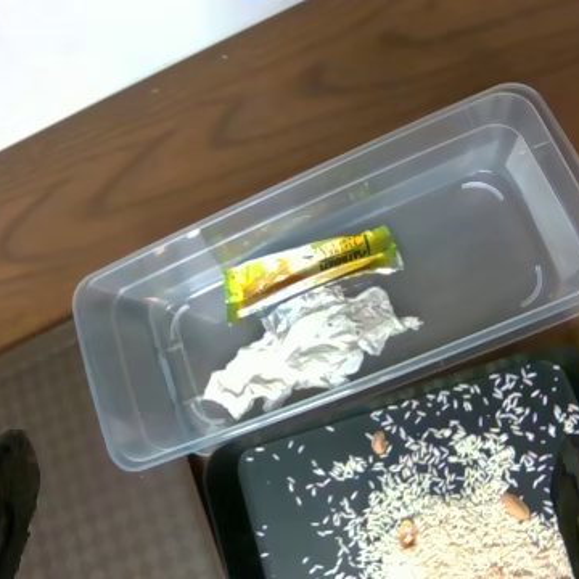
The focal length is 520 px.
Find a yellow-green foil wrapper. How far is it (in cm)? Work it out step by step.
Pixel: (309, 264)
Edge pixels: (225, 296), (395, 242)
Span in pixels = √((395 - 225)² + (296 - 242)²) = 178 px
Actual span ≈ 13.4 cm
Depth = focal length · actual span / span in pixels = 520 · 13.4 / 178 = 39.1 cm
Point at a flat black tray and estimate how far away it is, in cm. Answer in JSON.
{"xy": [259, 499], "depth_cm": 39.6}
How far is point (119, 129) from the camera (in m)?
0.49
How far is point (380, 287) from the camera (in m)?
0.39
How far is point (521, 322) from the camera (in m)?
0.33
